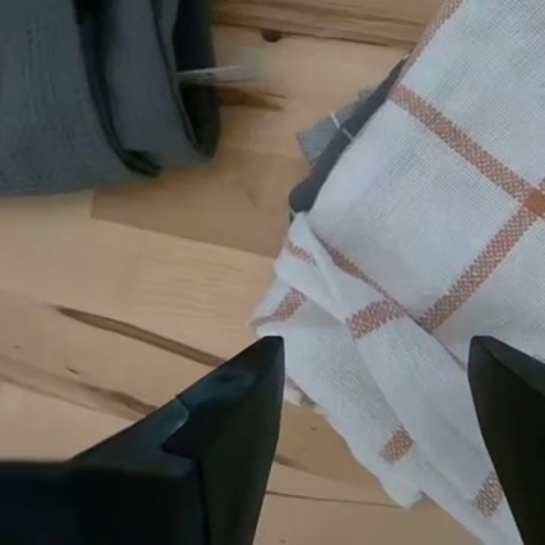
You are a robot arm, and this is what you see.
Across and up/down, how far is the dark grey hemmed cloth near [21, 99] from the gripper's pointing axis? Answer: It's 136 millimetres to the left and 52 millimetres up.
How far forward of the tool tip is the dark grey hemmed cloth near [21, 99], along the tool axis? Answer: Approximately 111 millimetres.
